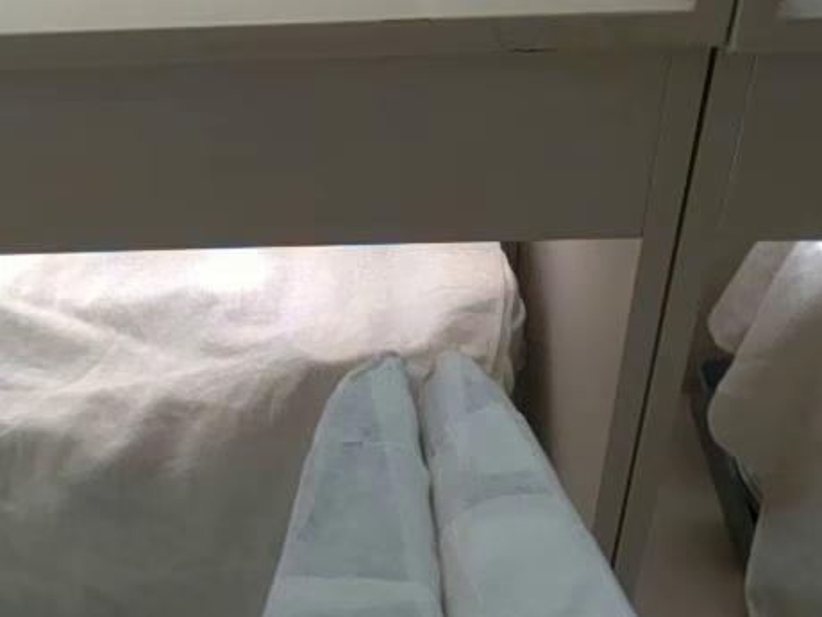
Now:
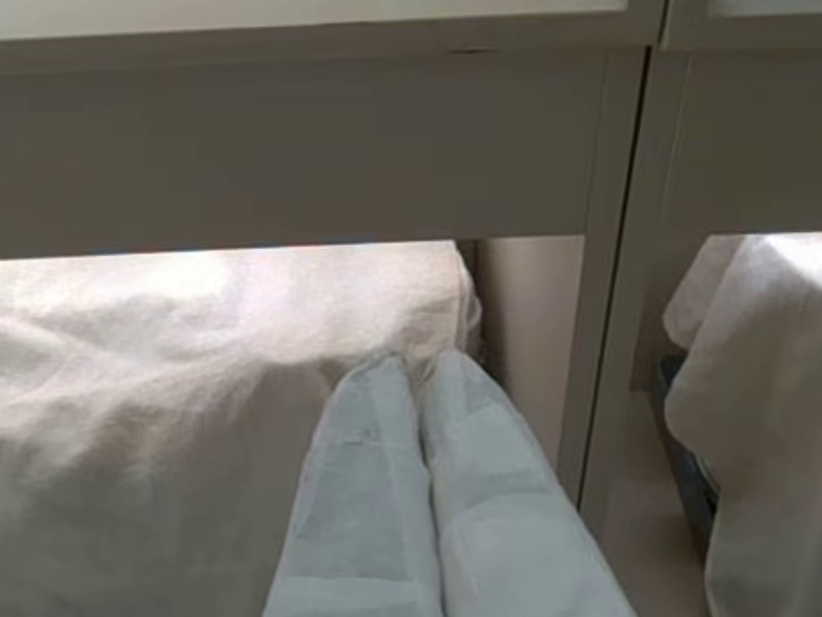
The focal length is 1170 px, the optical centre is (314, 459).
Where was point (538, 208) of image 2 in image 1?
[593, 210]
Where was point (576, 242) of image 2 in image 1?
[631, 245]
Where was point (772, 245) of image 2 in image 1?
out of view
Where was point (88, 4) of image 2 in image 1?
out of view
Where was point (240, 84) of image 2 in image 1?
[297, 81]
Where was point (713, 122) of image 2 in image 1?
[777, 126]
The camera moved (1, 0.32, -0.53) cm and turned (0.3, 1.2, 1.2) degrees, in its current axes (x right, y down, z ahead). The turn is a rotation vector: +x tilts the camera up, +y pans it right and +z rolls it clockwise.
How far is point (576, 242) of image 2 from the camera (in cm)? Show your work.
Match in image 1: (631, 245)
Lens distortion: small
Corrected for the turn = (631, 245) rotated by (-0.3, -1.2, -1.2) degrees = (600, 246)
Disparity in x = 600 − 576 = 24 px
Pixels from centre = 600 − 314 = 286 px
Depth = (focal length × move right − pixels from centre × move ahead) / disparity = (1170 × 1 − 286 × (-0.53)) / 24 = (1170 − (-151.58)) / 24 = 1321.58 / 24 = 55.1 cm
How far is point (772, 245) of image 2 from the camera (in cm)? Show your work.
Match in image 1: out of view, so can't triangulate
Estimated depth ≈ 75.7 cm
